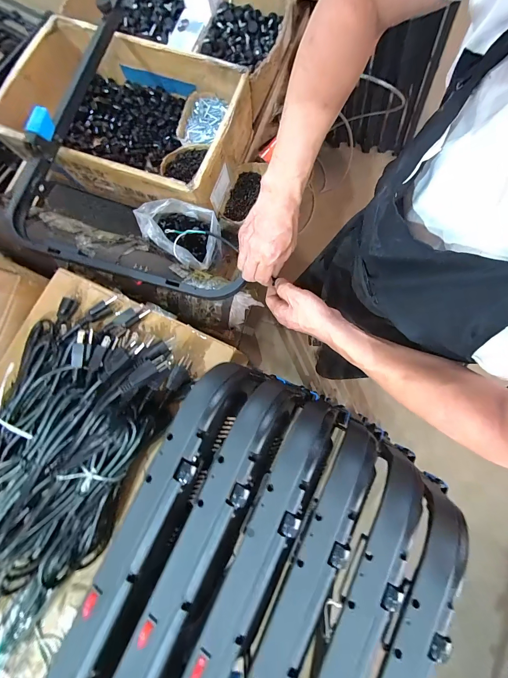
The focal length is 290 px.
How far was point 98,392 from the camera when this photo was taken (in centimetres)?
41.4

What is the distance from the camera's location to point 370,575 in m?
0.340

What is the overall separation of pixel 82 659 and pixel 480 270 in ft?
1.767

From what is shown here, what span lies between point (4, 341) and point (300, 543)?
52.2cm

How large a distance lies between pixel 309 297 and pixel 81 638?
18.46 inches

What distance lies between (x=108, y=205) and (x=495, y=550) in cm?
193.8

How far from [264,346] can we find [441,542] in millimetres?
1021

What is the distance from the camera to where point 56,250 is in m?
0.549

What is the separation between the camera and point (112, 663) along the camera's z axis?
1.125 ft

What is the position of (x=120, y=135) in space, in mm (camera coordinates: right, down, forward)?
(-373, -584, 795)

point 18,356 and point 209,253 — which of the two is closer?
point 18,356

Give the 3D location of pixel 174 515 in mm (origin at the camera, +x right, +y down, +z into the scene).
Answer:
(-86, 193, 354)

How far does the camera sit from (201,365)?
0.473 meters

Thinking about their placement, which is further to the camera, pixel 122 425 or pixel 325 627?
pixel 122 425

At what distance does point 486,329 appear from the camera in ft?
0.827

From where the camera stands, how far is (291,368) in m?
1.330

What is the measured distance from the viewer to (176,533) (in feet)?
1.155

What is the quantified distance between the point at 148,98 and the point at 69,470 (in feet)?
3.009

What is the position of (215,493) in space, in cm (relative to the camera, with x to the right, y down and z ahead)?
(-4.1, 17.1, 35.4)

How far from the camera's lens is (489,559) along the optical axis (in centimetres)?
124.8

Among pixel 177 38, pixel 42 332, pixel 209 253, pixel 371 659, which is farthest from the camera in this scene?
pixel 177 38

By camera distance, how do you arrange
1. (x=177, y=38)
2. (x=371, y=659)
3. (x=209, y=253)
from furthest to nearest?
(x=177, y=38), (x=209, y=253), (x=371, y=659)
